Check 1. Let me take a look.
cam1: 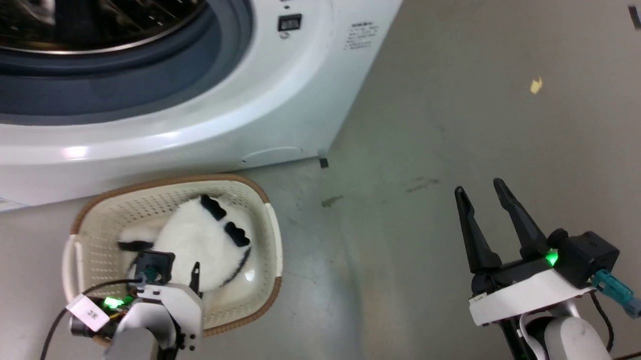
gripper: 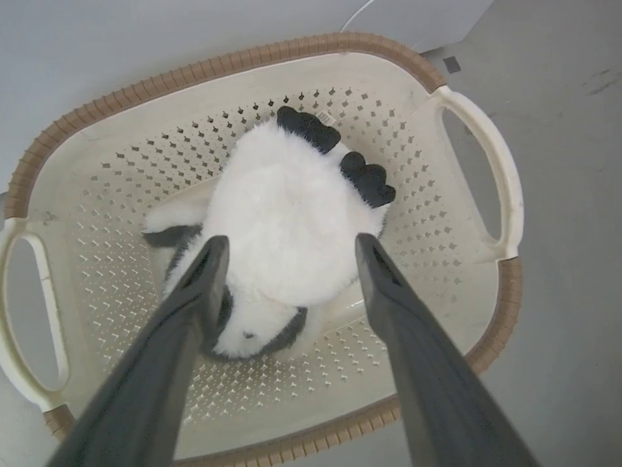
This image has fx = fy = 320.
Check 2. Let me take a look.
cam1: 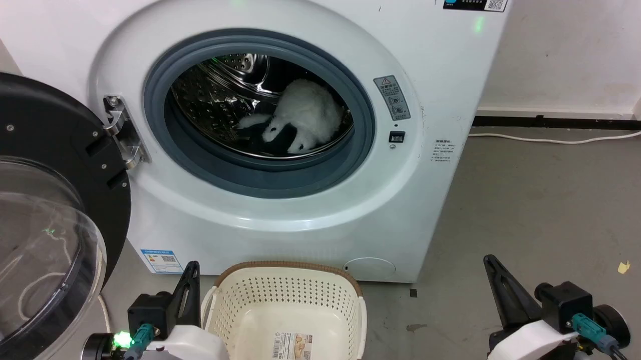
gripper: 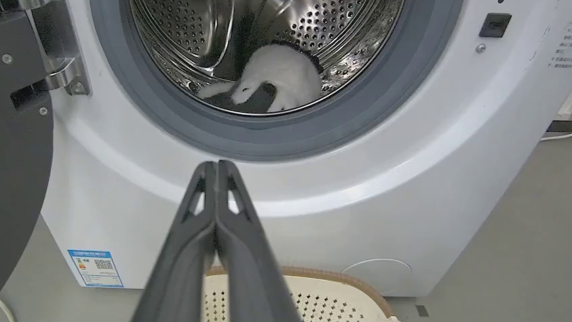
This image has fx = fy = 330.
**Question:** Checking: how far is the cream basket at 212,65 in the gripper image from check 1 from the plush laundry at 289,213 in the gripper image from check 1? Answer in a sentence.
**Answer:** The distance is about 124 millimeters.

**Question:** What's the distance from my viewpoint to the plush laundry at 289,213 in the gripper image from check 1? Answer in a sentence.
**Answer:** I'd say 219 millimeters.

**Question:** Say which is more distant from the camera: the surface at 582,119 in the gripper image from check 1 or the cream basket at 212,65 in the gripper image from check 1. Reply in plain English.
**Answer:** Looks like the surface at 582,119 in the gripper image from check 1.

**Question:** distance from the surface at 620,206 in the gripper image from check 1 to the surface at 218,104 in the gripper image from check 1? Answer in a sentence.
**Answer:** The distance is about 473 millimeters.

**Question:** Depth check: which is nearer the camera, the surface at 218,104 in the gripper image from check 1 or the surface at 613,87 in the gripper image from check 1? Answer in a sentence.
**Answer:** The closer one is the surface at 218,104 in the gripper image from check 1.

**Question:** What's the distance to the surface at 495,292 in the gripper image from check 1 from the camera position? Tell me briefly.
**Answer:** Roughly 195 millimeters from the viewpoint.

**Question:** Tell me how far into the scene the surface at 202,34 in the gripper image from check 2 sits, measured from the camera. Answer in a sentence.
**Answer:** I'd estimate 692 millimeters.

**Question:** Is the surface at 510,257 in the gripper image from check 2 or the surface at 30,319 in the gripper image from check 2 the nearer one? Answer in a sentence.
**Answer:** That would be the surface at 30,319 in the gripper image from check 2.

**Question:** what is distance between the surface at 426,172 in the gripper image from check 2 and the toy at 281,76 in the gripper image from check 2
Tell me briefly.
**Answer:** Roughly 274 millimeters in a straight line.

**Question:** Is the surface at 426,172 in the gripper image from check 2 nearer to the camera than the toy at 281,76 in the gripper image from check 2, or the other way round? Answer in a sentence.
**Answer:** The nearer one is the surface at 426,172 in the gripper image from check 2.

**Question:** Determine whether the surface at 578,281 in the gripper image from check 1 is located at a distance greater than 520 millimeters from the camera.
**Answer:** no

